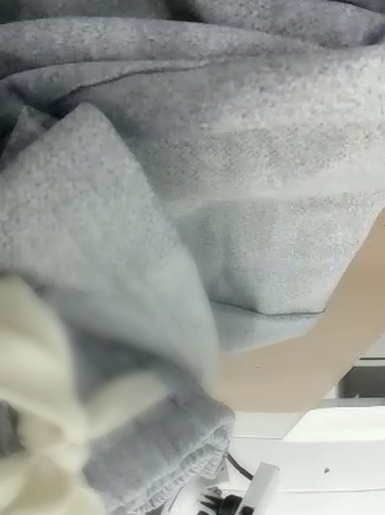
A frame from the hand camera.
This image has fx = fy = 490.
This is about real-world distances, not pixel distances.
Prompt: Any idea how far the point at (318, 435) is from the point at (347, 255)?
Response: 38.1 inches.

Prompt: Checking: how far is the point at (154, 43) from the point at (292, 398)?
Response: 21.9 inches.

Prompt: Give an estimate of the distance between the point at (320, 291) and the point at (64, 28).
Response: 7.9 inches.

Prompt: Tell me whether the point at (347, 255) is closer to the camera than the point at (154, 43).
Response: No.

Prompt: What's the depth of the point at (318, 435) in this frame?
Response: 42.4 inches.

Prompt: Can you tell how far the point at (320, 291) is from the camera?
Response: 10.5 inches.

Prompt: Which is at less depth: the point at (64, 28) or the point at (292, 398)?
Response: The point at (64, 28).

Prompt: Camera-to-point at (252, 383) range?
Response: 20.6 inches.

